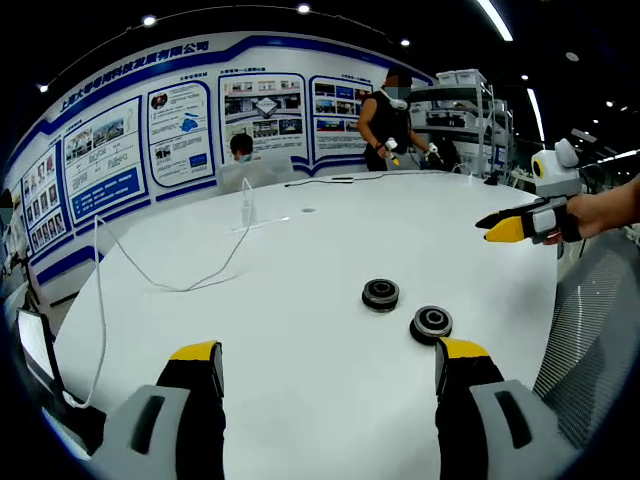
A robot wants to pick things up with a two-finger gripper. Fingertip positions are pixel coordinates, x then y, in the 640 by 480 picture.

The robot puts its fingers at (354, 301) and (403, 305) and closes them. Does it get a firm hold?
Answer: Yes

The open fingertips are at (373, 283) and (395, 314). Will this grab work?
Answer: Yes

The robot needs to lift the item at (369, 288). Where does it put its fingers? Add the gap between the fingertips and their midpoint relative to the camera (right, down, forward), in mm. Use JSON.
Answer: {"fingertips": [[353, 296], [406, 301]], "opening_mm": 64, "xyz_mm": [64, 64, 240]}

